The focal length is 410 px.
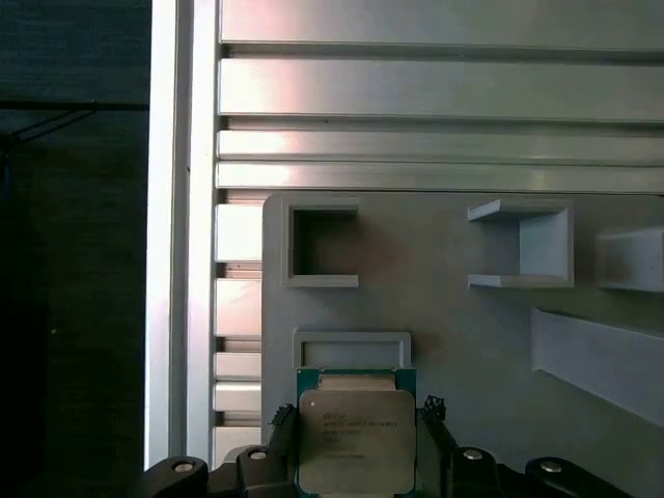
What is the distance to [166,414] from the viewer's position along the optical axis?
219mm

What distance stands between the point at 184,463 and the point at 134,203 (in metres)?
1.057

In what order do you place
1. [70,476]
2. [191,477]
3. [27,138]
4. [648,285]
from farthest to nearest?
[70,476] → [27,138] → [648,285] → [191,477]

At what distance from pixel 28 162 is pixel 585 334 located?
50.08 inches

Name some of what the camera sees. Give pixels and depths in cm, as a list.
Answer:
- flat square silvery-metal cpu [356, 449]: 15.2 cm
- smooth grey tray [457, 342]: 21.4 cm

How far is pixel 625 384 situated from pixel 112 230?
1.115 meters

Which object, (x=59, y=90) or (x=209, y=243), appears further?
(x=59, y=90)

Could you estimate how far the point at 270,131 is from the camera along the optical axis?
0.222 m

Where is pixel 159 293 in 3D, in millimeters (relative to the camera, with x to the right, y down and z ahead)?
(-92, 21, 220)

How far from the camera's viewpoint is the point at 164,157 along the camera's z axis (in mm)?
220

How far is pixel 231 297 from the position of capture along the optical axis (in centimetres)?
22.0

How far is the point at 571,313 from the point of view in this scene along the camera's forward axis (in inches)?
8.48

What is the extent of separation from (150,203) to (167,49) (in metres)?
0.084

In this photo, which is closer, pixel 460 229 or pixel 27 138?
pixel 460 229

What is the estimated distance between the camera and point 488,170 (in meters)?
0.222

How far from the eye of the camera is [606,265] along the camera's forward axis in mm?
210

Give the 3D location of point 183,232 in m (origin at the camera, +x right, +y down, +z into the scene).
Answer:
(-0.080, -0.012, 0.222)

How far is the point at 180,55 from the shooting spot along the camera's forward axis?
0.730ft
